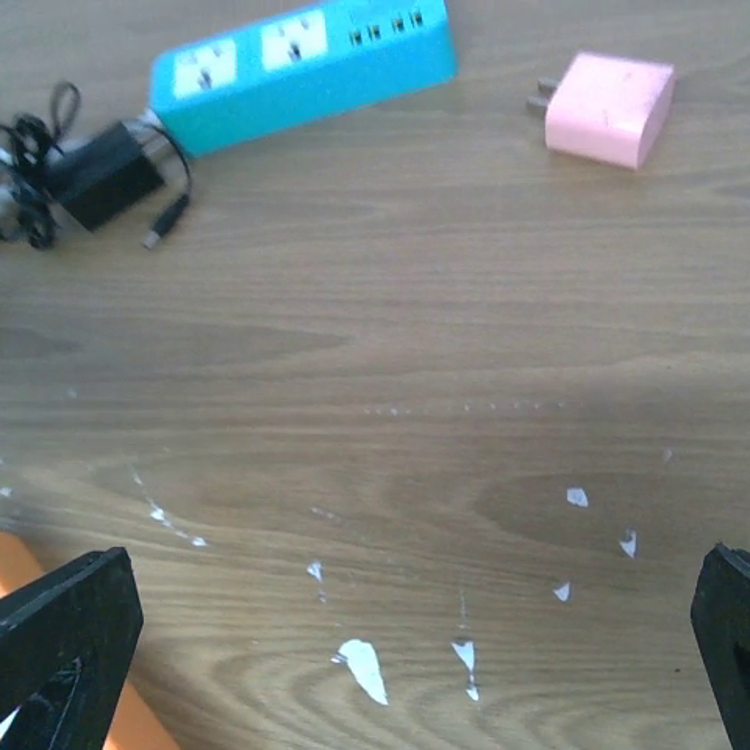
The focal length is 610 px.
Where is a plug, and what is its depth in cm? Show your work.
Position in the image: (605, 113)
Endpoints: (586, 156), (610, 56)
Span in the image = sqrt((610 - 586)^2 + (156 - 56)^2) = 103 px
Real span ≈ 4.3 cm
Depth = focal length * real span / span in the image = 610 * 4.3 / 103 = 25.5 cm
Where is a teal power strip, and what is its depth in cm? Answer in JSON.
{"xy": [285, 71], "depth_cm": 30.3}
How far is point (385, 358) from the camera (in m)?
0.252
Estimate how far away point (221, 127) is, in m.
0.323
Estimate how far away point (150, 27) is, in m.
0.405
